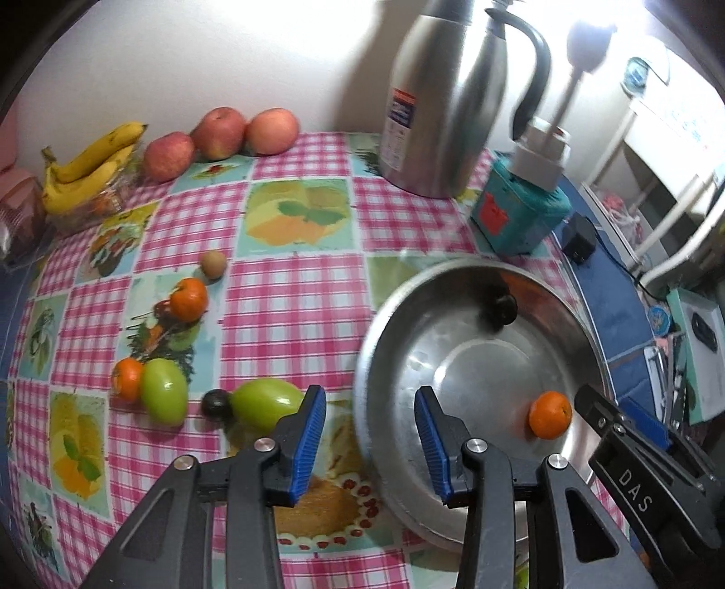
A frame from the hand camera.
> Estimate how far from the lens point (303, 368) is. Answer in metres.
0.200
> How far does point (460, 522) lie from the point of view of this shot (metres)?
0.150
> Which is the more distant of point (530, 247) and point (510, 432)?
point (530, 247)
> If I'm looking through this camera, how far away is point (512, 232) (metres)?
0.241
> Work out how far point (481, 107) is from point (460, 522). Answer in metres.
0.362
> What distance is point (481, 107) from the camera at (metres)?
0.201
